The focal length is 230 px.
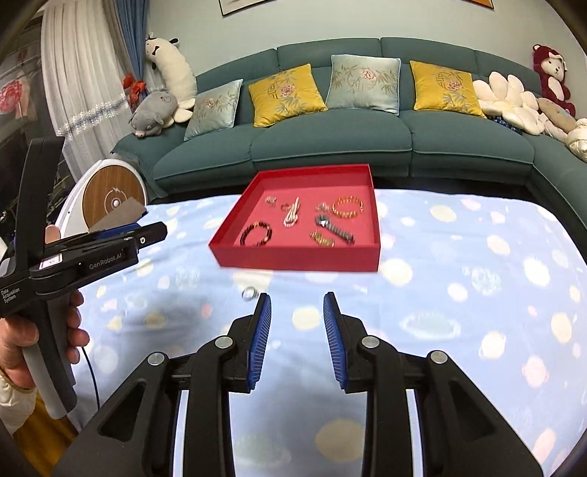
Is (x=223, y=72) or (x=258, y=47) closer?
(x=258, y=47)

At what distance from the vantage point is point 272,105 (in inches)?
44.66

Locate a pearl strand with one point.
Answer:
(292, 214)

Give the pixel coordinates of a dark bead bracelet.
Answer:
(257,234)

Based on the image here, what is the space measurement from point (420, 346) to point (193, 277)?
1.090ft

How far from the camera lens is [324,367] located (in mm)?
205

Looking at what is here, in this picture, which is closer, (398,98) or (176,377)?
(176,377)

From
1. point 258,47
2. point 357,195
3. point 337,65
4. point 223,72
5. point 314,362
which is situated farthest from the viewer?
point 223,72

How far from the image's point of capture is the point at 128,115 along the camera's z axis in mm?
1209

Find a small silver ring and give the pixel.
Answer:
(249,293)

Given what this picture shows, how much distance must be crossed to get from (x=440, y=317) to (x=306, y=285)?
0.17 meters

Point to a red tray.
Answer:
[295,259]

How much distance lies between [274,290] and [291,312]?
0.04 meters

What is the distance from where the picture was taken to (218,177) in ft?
3.56

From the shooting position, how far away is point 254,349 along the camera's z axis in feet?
0.26

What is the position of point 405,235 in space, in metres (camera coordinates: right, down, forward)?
(0.171, -0.004, 0.323)

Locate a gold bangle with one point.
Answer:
(348, 207)

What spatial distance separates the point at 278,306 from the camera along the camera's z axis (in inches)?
10.88

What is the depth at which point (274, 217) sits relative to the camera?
1.397 feet

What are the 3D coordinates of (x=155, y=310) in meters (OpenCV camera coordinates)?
(-0.215, 0.113, 0.299)

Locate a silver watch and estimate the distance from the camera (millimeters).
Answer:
[334,228], 364 millimeters

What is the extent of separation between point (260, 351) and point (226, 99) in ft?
5.01

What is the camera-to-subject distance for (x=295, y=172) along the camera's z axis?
18.54 inches
